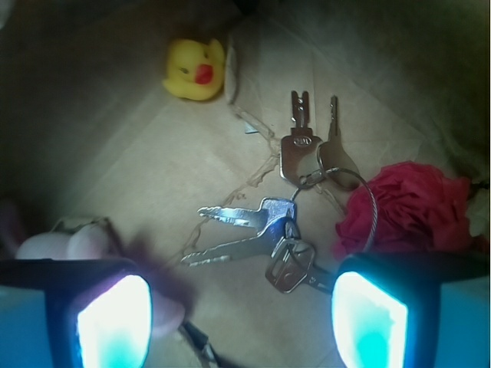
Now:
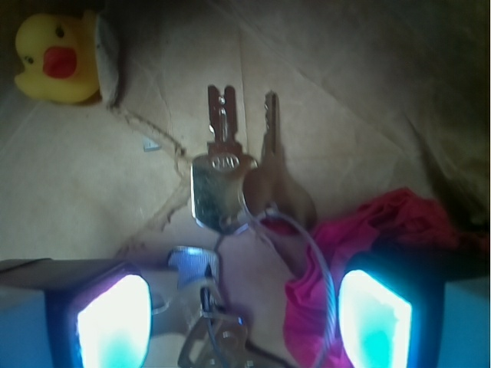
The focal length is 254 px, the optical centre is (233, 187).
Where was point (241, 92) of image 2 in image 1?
[312, 95]
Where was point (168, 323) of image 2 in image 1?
[260, 247]
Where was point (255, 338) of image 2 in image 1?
[318, 261]
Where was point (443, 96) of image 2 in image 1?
[452, 100]
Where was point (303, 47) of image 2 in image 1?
[357, 66]
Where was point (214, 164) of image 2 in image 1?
[295, 142]
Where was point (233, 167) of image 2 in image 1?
[308, 144]
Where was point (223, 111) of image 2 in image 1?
[301, 108]
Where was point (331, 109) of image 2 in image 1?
[375, 108]
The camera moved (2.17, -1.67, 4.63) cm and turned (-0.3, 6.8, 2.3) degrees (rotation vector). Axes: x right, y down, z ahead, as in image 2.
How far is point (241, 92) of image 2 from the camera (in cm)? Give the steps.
Same point in image 1: (312, 95)
Lens distortion: small
With the camera's turn undone = (312, 95) rotated by (0.3, -6.8, -2.3) degrees = (276, 94)
Shift in x = 276 − 241 = 35 px
Pixels from centre = 276 − 233 = 43 px
Depth = (focal length × move right − pixels from centre × move ahead) / shift = (254 × 2.17 − 43 × 4.63) / 35 = (551.18 − 199.09) / 35 = 352.09 / 35 = 10.1 cm
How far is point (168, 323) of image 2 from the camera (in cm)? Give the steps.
Same point in image 1: (260, 247)
Lens distortion: small
With the camera's turn undone = (260, 247) rotated by (0.3, -6.8, -2.3) degrees = (232, 245)
Shift in y = 245 − 323 = -78 px
Pixels from centre = 245 − 187 = 58 px
Depth = (focal length × move down − pixels from centre × move ahead) / shift = (254 × (-1.67) − 58 × 4.63) / (-78) = (-424.18 − 268.54) / (-78) = -692.72 / (-78) = 8.9 cm
